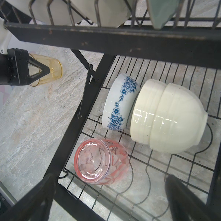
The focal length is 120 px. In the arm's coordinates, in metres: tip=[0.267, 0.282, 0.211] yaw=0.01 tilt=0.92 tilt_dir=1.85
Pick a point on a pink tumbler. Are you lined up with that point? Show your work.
Pink tumbler: at (99, 160)
Where the gripper would land if lowered straight down: (138, 172)
Gap right in the picture ≈ -0.045 m
Gap up in the picture ≈ 0.018 m
Picture right, in the arm's axes = (cos(yaw), sin(yaw)) = (cos(0.01), sin(0.01)) = (1.000, 0.010)
Picture up, in the arm's axes = (-sin(yaw), cos(yaw)) = (-0.010, 1.000)
Move = gap right × picture right + gap up × picture up = -0.045 × (1.000, 0.010) + 0.018 × (-0.010, 1.000) = (-0.045, 0.018) m
Target = tip + move = (0.267, 0.282) + (-0.045, 0.018) = (0.222, 0.300) m
Length of the move = √((-0.045)² + 0.018²) = 0.048 m
Lined up (within 0.02 m)? 0.048 ≥ 0.02, so no
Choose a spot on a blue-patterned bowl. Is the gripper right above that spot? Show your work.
Blue-patterned bowl: at (118, 103)
Where the gripper would land if lowered straight down: (138, 172)
Gap right in the picture ≈ -0.010 m
Gap up in the picture ≈ 0.102 m
Picture right, in the arm's axes = (cos(yaw), sin(yaw)) = (cos(0.01), sin(0.01)) = (1.000, 0.010)
Picture up, in the arm's axes = (-sin(yaw), cos(yaw)) = (-0.010, 1.000)
Move = gap right × picture right + gap up × picture up = -0.010 × (1.000, 0.010) + 0.102 × (-0.010, 1.000) = (-0.011, 0.102) m
Target = tip + move = (0.267, 0.282) + (-0.011, 0.102) = (0.256, 0.384) m
Length of the move = √((-0.011)² + 0.102²) = 0.103 m
Lined up (within 0.02 m)? 0.103 ≥ 0.02, so no
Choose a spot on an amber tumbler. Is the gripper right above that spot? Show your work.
Amber tumbler: at (52, 67)
Where the gripper would land if lowered straight down: (138, 172)
Gap right in the picture ≈ -0.217 m
Gap up in the picture ≈ 0.267 m
Picture right, in the arm's axes = (cos(yaw), sin(yaw)) = (cos(0.01), sin(0.01)) = (1.000, 0.010)
Picture up, in the arm's axes = (-sin(yaw), cos(yaw)) = (-0.010, 1.000)
Move = gap right × picture right + gap up × picture up = -0.217 × (1.000, 0.010) + 0.267 × (-0.010, 1.000) = (-0.220, 0.265) m
Target = tip + move = (0.267, 0.282) + (-0.220, 0.265) = (0.047, 0.547) m
Length of the move = √((-0.220)² + 0.265²) = 0.344 m
Lined up (within 0.02 m)? 0.344 ≥ 0.02, so no
